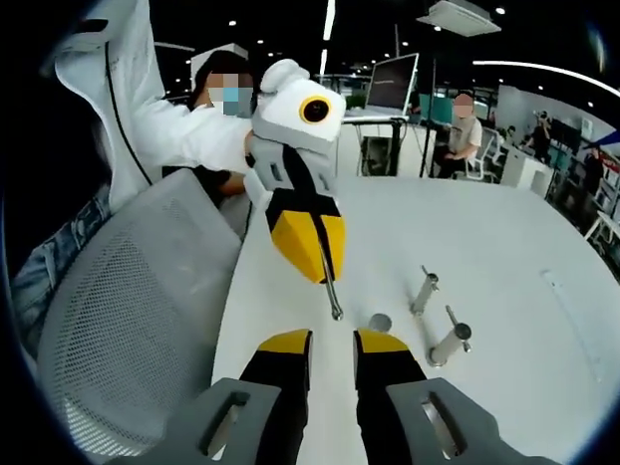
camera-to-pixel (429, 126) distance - 146.8 centimeters
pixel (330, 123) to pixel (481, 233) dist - 39.7 centimeters
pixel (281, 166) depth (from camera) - 16.3 centimeters
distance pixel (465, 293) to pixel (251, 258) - 33.1 centimeters
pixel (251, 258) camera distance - 32.8 centimeters
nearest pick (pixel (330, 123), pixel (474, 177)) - pixel (330, 123)
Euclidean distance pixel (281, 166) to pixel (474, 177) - 248.1 centimeters
